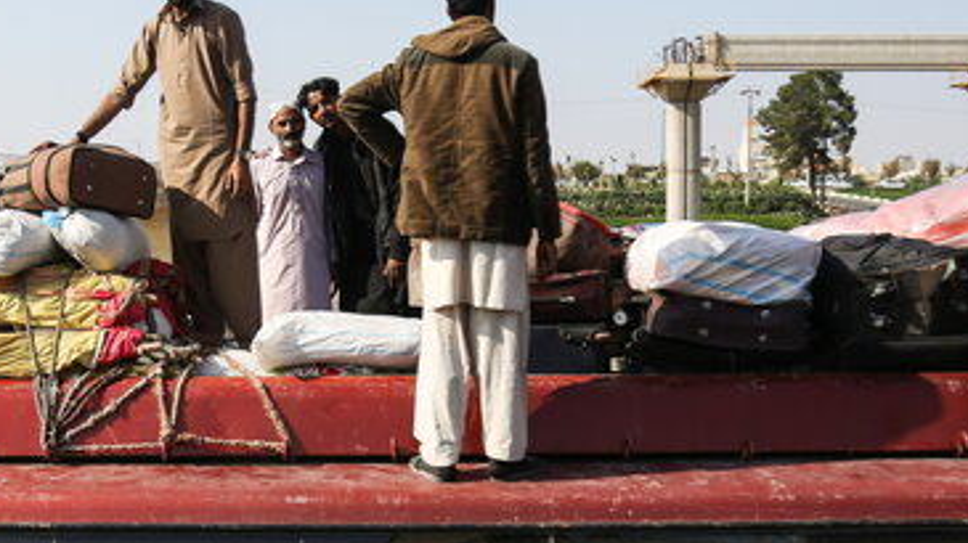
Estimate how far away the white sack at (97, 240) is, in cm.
441.4
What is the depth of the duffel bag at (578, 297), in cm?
475.4
